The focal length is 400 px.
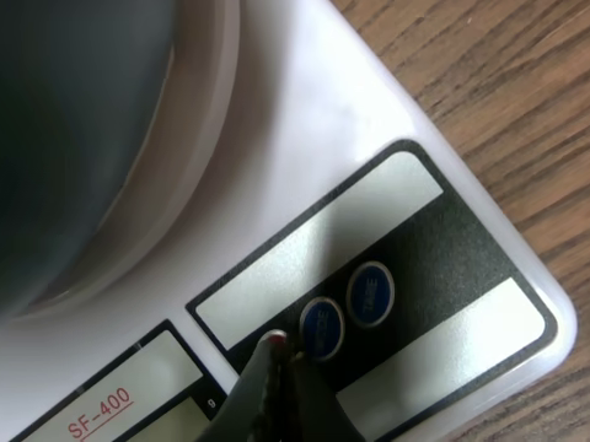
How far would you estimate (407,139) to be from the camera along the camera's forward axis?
0.292 ft

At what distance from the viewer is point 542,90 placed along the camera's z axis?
0.337 ft

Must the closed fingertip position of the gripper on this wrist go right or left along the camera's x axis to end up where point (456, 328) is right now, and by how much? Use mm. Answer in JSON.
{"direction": "right", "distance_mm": 39}

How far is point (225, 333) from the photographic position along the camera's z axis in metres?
0.10

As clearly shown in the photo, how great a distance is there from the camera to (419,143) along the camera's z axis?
89 mm

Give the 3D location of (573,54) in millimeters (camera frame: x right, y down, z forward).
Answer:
(70, -42, 101)

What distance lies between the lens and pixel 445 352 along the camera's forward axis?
0.09m

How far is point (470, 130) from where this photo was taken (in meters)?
0.11

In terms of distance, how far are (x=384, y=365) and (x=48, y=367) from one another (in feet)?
0.30

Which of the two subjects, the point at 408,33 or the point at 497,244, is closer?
the point at 497,244

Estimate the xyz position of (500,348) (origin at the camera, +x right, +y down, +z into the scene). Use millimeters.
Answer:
(46, 29, 90)

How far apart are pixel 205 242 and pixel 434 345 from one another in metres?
0.06

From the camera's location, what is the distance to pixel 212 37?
0.282ft

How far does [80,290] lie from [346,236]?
0.07 meters

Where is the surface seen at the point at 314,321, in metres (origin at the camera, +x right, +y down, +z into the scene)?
(0.005, 0.024, 0.096)

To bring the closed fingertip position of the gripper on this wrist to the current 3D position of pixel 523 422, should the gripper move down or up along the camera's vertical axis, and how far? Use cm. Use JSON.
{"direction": "down", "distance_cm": 1.8}

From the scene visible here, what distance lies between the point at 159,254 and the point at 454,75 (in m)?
0.09

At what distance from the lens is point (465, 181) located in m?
0.09

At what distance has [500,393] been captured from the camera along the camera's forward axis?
9.1 cm

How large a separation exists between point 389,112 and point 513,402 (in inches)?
3.18

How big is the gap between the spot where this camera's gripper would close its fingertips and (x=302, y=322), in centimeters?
1.1

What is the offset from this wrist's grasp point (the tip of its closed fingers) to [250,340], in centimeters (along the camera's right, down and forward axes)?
(-0.8, -0.4, 0.3)
